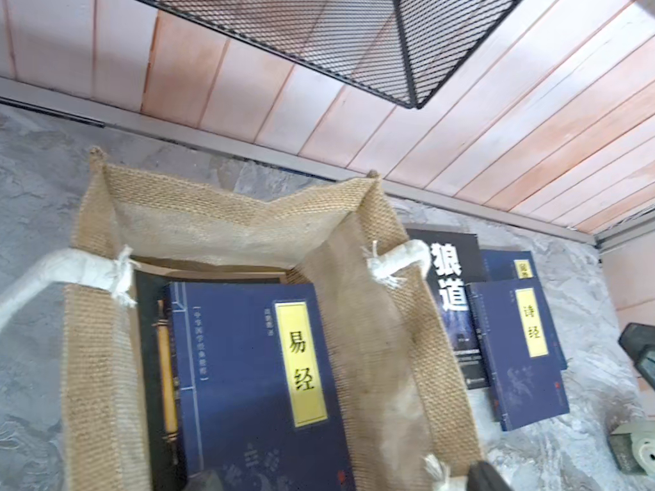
Along the horizontal axis, is the navy book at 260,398 to the left of the gripper? Write 1 for yes and 0 for no.
1
Camera directions only: what left/right, up/down and forward/back move takes the canvas bag at 315,233 to the navy book at 260,398? Use cm.
4.0 centimetres to the left; 11.1 centimetres down; 0.3 centimetres forward.
